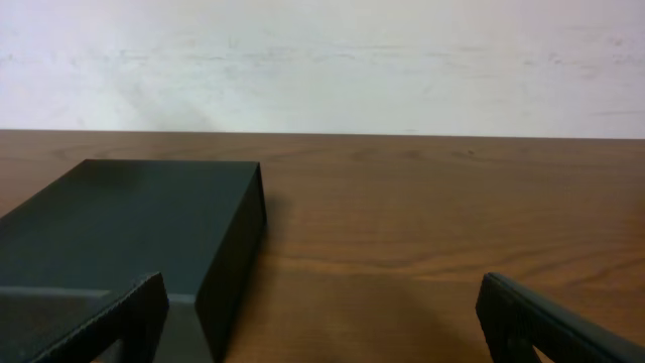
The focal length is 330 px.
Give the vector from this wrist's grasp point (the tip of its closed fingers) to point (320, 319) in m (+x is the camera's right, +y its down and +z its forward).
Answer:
(0.001, 0.084, 0.183)

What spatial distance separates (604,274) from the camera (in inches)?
12.27

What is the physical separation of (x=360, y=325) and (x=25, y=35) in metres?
0.749

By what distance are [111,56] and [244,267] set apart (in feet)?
1.698

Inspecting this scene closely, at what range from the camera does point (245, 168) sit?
33.7cm

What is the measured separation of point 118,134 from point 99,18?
0.207m

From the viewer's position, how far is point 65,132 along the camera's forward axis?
0.658 metres

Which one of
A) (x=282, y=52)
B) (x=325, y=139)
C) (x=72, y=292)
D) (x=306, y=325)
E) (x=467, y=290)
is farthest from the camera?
(x=325, y=139)

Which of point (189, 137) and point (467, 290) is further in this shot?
point (189, 137)

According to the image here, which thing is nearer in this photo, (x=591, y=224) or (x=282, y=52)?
(x=591, y=224)

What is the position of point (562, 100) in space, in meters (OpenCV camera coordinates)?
(0.409, -0.134, 0.544)

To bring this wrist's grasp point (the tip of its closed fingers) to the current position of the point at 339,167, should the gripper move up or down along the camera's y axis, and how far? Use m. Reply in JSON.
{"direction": "up", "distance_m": 0.054}

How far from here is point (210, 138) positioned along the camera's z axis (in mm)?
611

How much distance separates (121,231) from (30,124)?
2.099 ft

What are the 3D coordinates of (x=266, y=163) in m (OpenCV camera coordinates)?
(-0.084, -0.026, 0.519)

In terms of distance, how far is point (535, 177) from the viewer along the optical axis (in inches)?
18.27

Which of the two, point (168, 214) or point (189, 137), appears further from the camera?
point (189, 137)

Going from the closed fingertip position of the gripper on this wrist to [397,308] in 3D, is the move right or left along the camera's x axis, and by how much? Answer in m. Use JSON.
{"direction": "right", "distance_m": 0.069}

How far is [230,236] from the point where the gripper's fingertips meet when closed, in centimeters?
18.1

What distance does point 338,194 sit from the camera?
0.443 meters

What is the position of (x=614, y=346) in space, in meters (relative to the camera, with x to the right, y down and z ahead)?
(0.055, 0.031, 0.060)

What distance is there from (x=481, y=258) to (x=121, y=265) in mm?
322

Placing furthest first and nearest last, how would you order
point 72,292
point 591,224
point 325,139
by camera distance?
point 325,139, point 591,224, point 72,292

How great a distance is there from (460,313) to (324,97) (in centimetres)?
41.8

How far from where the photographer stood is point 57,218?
10.75 inches

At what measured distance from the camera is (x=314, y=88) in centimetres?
57.8

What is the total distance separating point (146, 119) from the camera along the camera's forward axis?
0.644 meters
